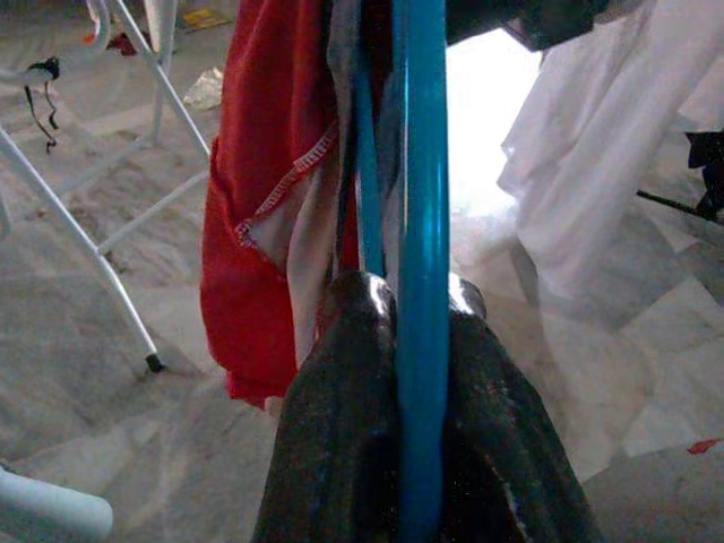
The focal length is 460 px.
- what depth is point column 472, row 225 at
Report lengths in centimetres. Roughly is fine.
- Somewhere near 118 cm.
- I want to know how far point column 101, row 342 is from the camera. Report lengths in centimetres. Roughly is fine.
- That's 88 cm.
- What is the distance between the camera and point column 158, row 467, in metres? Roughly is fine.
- The camera is 0.75 m from point column 158, row 467.
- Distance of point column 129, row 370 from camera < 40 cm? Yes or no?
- No
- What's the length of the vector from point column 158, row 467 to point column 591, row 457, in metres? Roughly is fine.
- Straight line: 0.74 m.
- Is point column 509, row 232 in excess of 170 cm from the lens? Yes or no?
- No
